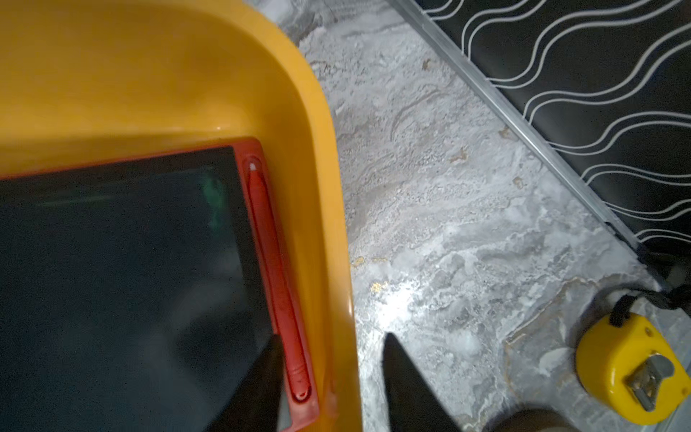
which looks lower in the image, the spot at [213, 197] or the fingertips the fingertips
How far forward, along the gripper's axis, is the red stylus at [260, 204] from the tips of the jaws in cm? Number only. 6.4
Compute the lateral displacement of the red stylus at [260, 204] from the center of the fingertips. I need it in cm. 4.5 to the left
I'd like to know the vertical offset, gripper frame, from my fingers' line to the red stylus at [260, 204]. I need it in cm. 2.9 up
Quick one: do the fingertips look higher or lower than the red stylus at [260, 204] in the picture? lower
